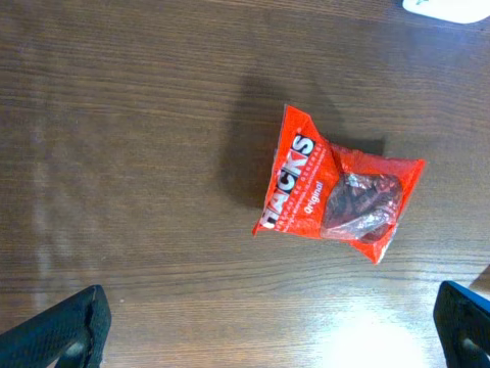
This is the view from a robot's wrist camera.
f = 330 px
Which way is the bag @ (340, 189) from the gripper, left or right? right
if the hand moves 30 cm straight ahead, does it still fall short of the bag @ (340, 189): No.
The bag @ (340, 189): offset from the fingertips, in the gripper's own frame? Right: 6.0 cm, then down: 6.6 cm, then forward: 20.1 cm.
